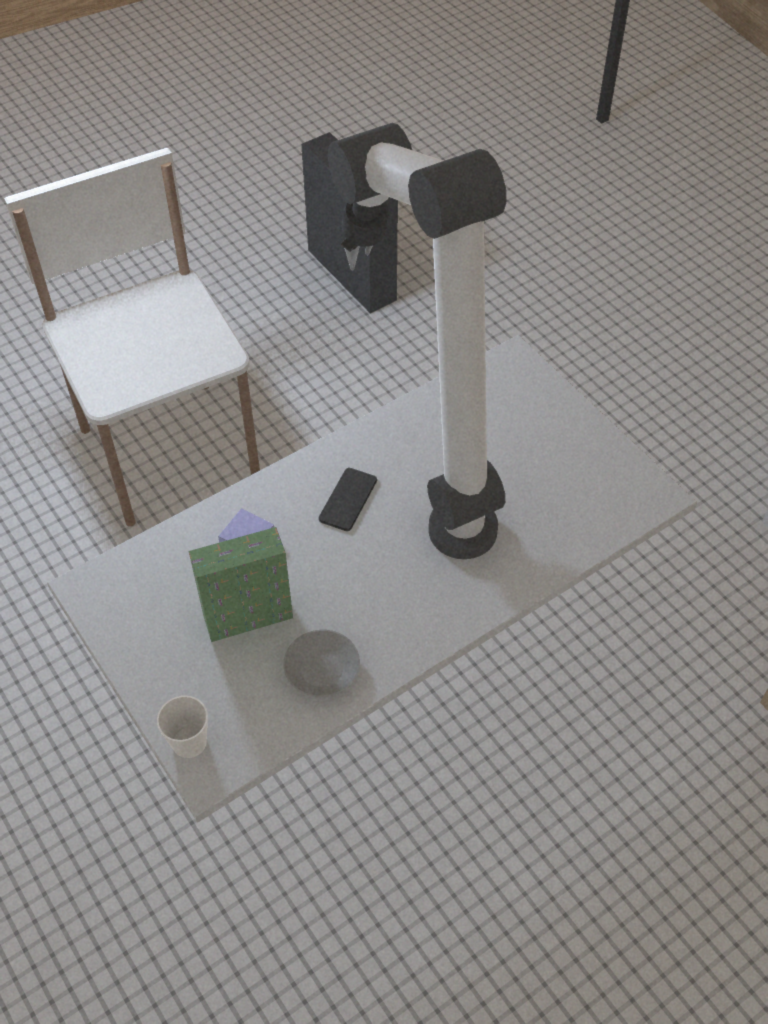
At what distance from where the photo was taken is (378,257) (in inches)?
144.56

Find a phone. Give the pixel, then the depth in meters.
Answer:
(347, 499), 2.468 meters

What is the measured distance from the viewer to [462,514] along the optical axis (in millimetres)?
2277

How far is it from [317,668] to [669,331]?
2.05 meters

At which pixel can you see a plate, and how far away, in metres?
(321, 663), 2.245 metres

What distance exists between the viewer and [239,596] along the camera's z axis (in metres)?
2.19

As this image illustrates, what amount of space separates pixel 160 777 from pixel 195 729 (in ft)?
2.63

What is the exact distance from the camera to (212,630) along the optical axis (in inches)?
88.39

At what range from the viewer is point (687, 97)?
14.851 feet

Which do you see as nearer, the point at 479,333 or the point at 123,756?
the point at 479,333

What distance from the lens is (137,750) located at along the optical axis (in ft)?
9.65

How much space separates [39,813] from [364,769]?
0.78 meters

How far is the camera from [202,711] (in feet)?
6.91

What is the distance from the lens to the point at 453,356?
2037mm

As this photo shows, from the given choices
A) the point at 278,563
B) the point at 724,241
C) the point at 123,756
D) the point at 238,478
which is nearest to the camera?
the point at 278,563

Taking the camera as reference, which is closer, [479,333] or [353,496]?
[479,333]

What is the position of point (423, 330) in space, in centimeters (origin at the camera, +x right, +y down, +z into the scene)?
(12.5, -57.3, 379.7)

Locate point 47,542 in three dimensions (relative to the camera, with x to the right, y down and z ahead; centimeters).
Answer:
(-92.7, 8.4, 331.2)

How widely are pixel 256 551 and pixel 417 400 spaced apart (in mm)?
670
